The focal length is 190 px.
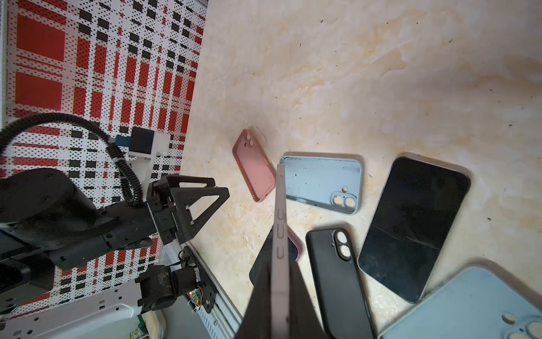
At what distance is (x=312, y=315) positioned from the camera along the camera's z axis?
0.205 feet

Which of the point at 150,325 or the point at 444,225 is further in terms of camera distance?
the point at 150,325

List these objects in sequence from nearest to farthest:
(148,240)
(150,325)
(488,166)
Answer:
(488,166)
(148,240)
(150,325)

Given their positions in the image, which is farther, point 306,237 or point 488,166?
point 306,237

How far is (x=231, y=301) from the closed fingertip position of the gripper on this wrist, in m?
0.444

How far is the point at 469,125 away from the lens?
7.69 inches

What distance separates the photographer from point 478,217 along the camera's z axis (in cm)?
18.8

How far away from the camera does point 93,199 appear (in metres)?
0.592

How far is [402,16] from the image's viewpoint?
0.241m

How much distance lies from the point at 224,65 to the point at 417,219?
0.530 meters

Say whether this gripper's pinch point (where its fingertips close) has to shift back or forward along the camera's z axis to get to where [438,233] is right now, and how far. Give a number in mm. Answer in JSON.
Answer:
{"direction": "forward", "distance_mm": 107}

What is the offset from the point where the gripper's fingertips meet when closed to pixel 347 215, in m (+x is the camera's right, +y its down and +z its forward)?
(0.104, 0.016, 0.175)

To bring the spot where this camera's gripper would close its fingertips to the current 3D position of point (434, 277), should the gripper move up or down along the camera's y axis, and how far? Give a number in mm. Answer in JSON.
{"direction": "down", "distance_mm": 65}

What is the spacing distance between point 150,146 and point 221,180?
0.848ft

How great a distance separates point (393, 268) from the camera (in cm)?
22.6

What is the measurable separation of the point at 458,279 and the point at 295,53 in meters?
0.375

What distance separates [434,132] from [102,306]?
63.5cm

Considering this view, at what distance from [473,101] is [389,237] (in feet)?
0.528

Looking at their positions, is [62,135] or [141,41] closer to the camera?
[62,135]

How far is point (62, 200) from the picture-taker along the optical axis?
0.598 feet

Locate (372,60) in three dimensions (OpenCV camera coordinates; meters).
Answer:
(0.135, -0.136, 0.262)

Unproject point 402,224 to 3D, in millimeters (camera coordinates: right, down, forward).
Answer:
(151, 65, 223)

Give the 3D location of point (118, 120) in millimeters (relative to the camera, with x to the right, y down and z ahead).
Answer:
(-483, -129, 585)

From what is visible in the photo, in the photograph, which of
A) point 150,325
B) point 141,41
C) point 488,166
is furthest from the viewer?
point 150,325

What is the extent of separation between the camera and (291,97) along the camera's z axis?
0.355 m

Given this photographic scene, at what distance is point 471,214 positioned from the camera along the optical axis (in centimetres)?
19.1

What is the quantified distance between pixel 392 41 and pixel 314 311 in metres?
0.302
